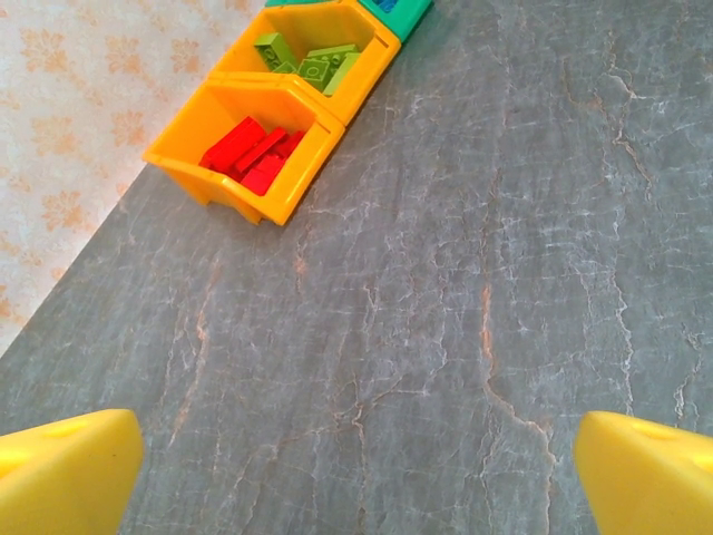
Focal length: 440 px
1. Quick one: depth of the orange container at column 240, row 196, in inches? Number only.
15.3
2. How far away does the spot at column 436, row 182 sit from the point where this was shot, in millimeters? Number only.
387
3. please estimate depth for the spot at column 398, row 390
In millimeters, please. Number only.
308
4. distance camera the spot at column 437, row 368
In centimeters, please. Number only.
30.5
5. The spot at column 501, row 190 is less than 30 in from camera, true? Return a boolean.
true
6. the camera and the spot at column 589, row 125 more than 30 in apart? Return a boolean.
false
